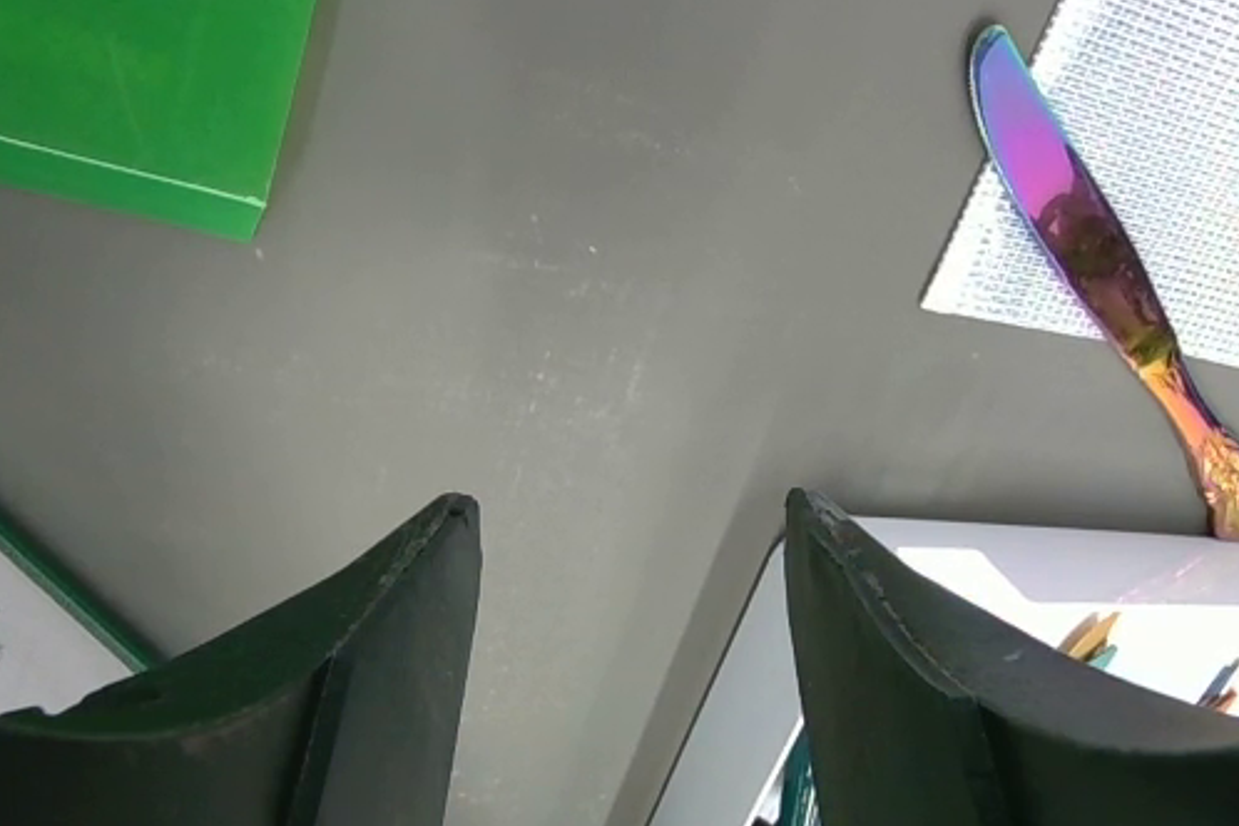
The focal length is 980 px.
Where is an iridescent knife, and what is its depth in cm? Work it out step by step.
Position in the image: (1083, 237)
Endpoints: (1085, 304), (1142, 269)
Size in pixels = √((1142 − 1085)² + (304 − 269)²) = 67 px
Physical size ≈ 1.7 cm
Distance from the camera = focal length × physical size ÷ size in pixels = 980 × 1.7 ÷ 67 = 24.9 cm
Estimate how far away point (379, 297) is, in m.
0.193
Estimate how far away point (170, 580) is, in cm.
21.0
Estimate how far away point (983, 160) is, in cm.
22.1
